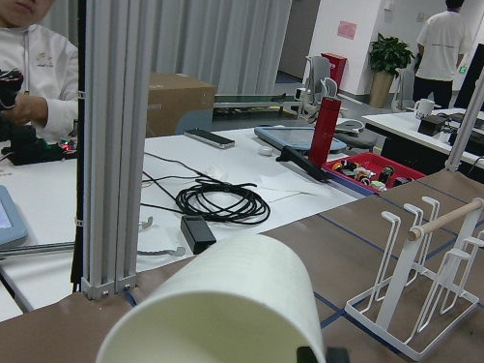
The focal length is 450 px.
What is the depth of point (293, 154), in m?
1.440
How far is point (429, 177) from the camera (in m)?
1.382
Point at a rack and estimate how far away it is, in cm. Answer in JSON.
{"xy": [447, 303], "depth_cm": 76.8}
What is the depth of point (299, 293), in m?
0.173
